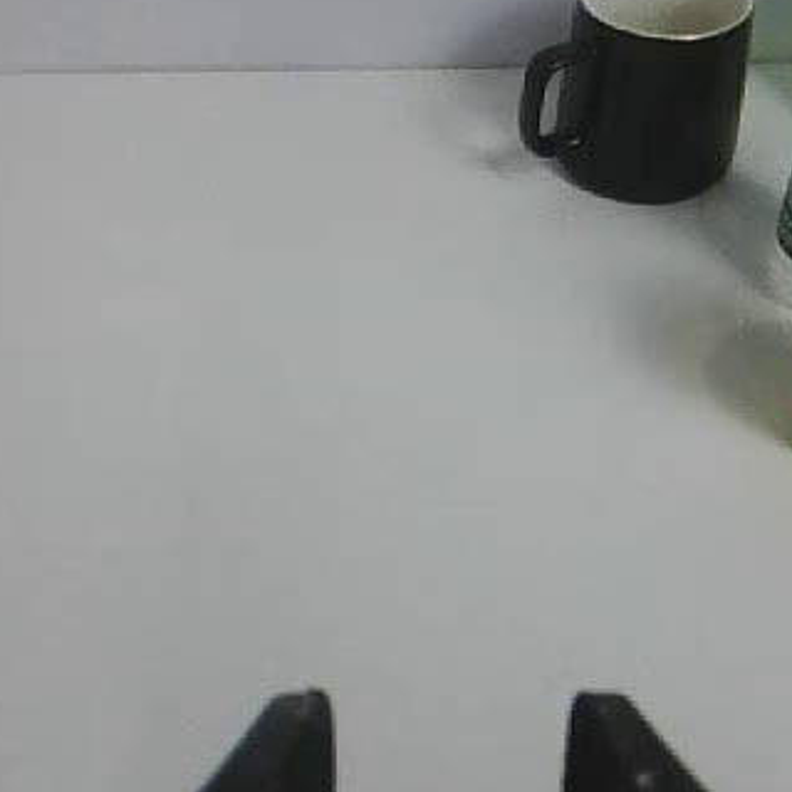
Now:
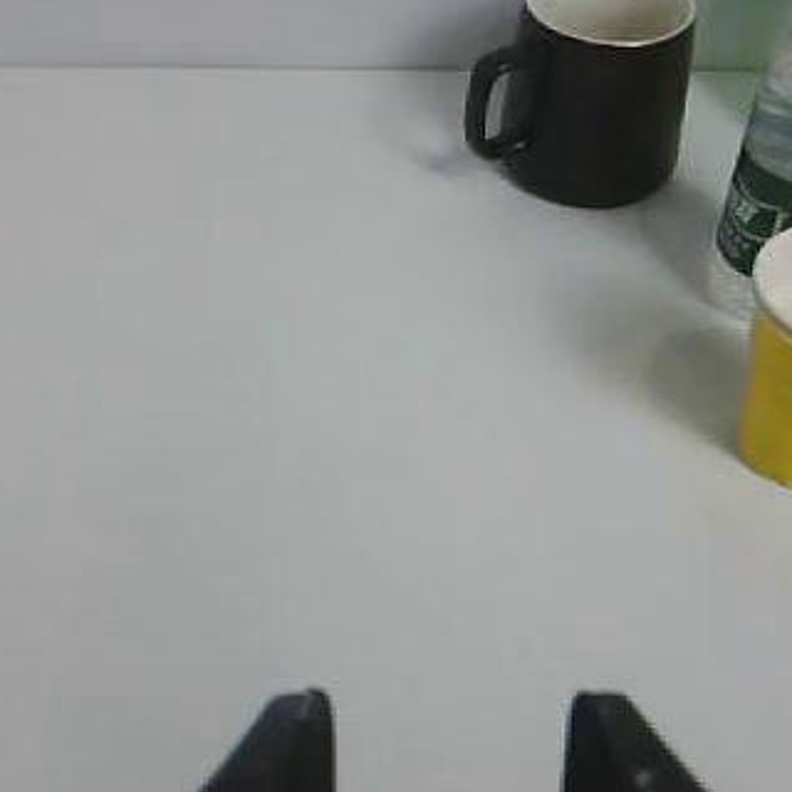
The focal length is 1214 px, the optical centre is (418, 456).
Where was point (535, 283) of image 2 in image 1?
[592, 280]
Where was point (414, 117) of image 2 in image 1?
[469, 115]
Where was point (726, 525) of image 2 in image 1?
[789, 522]
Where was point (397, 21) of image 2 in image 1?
[450, 20]
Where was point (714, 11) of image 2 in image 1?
[772, 2]
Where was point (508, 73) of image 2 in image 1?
[563, 69]
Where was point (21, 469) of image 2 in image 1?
[84, 469]
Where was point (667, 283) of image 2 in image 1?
[725, 278]
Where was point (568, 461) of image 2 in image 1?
[627, 458]
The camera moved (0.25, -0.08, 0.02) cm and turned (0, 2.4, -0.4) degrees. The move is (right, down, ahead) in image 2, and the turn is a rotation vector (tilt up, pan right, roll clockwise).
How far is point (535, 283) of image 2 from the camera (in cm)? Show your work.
Match in image 1: (592, 280)
Lens distortion: small
Corrected for the turn = (592, 280) rotated by (0, -2.4, 0.4) degrees = (542, 282)
Shift in x = 542 - 535 = 7 px, too small to triangulate
Estimated depth: about 55.2 cm
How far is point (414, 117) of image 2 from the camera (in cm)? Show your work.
Match in image 1: (469, 115)
Lens distortion: small
Corrected for the turn = (469, 115) rotated by (0, -2.4, 0.4) degrees = (420, 116)
Shift in x = 420 - 414 = 6 px, too small to triangulate
Estimated depth: about 64.4 cm
